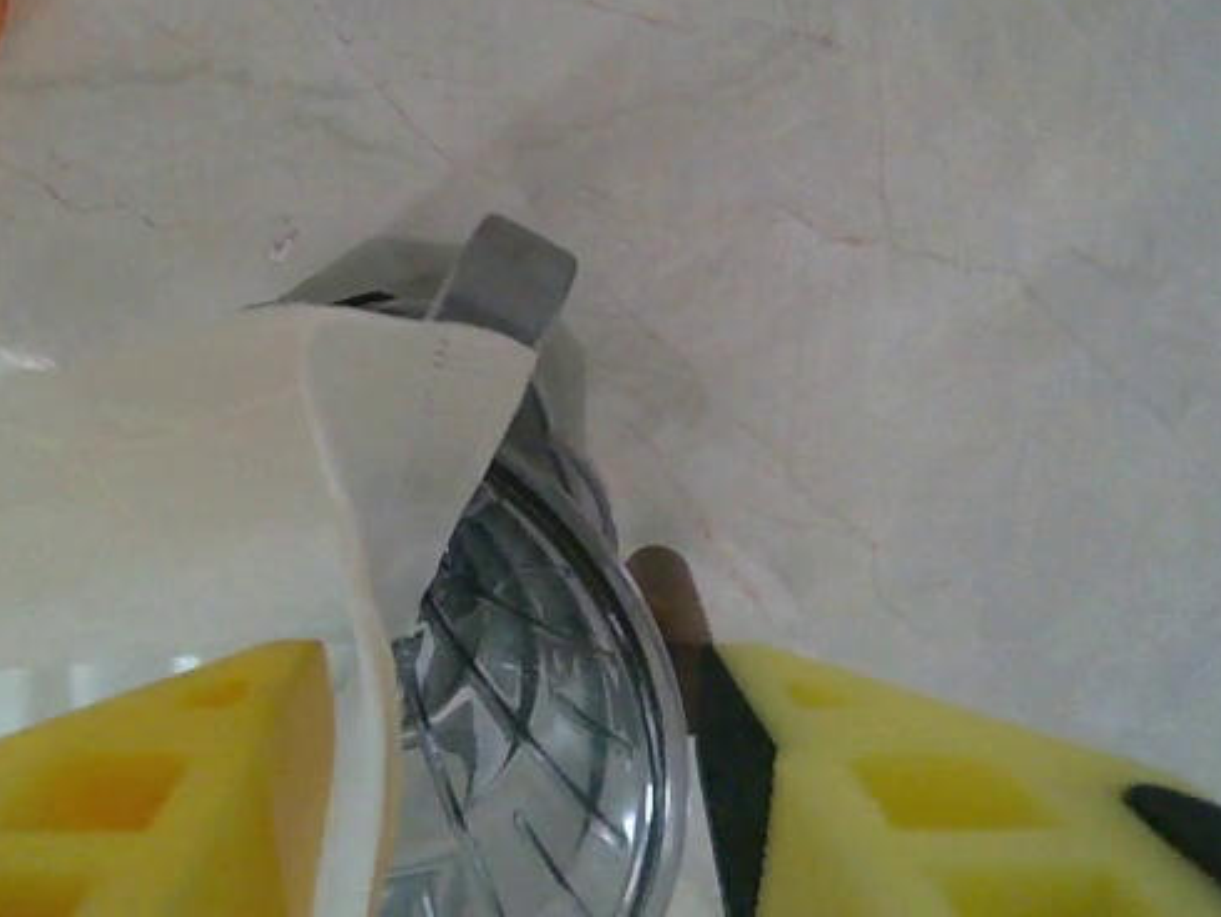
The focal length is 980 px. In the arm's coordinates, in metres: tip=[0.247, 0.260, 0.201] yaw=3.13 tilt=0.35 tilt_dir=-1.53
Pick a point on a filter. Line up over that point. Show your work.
Filter: at (90, 494)
Spot straight below the gripper: (527, 372)
Gap right in the picture ≈ -0.042 m
Gap up in the picture ≈ 0.018 m, after correcting for the viewing angle (in raw pixels, the point is below the landing spot)
Picture right, in the arm's axes = (cos(yaw), sin(yaw)) = (cos(3.13), sin(3.13)) = (-1.000, 0.012)
Picture up, in the arm's axes = (-sin(yaw), cos(yaw)) = (-0.012, -1.000)
Move = gap right * picture right + gap up * picture up = -0.042 * (-1.000, 0.012) + 0.018 * (-0.012, -1.000) = (0.042, -0.019) m
New position = tip + move = (0.247, 0.260) + (0.042, -0.019) = (0.289, 0.241) m
Distance to move = sqrt(0.042^2 + (-0.019)^2) = 0.046 m
Lined up before the move (within 0.02 m)? 0.046 >= 0.02, so no
